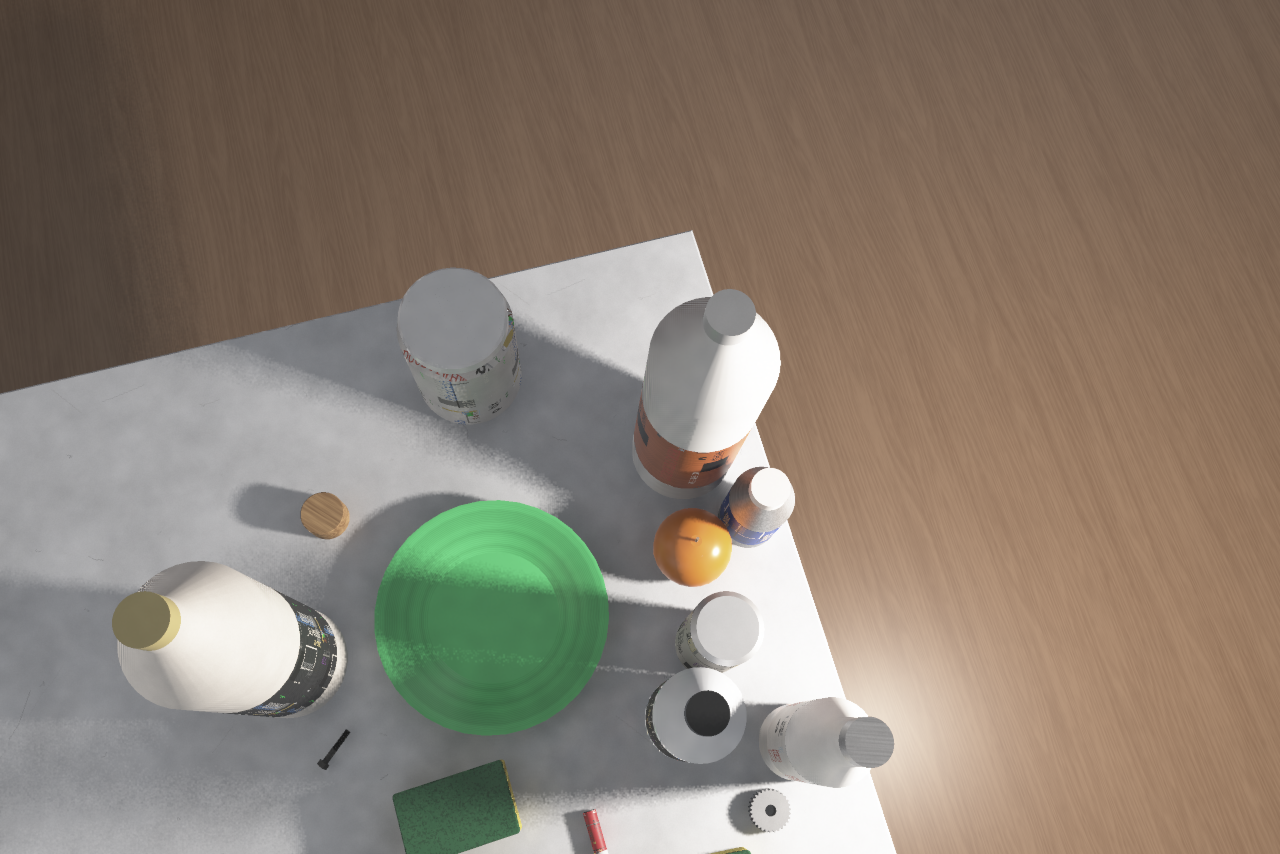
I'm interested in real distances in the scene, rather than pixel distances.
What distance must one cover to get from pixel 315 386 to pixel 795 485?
839 mm

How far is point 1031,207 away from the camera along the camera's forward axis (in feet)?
5.69

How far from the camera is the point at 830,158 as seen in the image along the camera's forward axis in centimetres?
174.0

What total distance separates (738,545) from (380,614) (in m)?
0.30

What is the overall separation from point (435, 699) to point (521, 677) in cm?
7.0

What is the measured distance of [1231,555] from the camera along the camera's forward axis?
1586 millimetres

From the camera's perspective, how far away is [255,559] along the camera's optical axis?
88.2cm

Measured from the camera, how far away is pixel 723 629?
754mm

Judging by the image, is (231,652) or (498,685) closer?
(231,652)

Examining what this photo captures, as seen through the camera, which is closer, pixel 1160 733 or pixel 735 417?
pixel 735 417

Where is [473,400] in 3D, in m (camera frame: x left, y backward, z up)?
(0.134, -0.858, 0.021)

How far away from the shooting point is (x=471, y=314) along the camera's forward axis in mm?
804

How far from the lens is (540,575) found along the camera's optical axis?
887mm

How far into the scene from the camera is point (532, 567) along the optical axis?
888 millimetres

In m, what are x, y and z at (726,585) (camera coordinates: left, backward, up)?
(-0.073, -0.897, -0.134)

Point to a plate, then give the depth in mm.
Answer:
[491,617], 875 mm

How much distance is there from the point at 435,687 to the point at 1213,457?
131.0 cm
